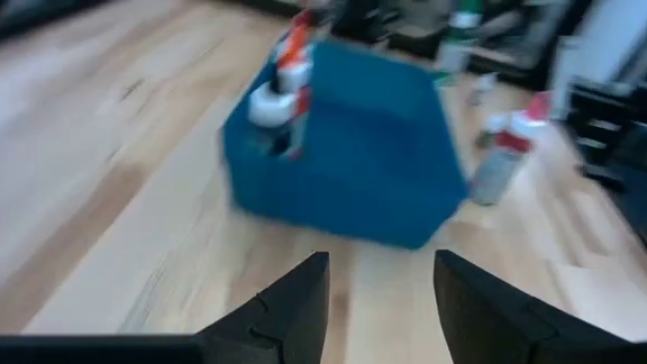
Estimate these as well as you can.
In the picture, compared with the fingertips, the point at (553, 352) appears lower.
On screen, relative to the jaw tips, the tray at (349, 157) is higher.
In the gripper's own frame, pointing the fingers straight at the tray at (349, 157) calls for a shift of 1.3 centimeters to the left and 2.9 centimeters down.
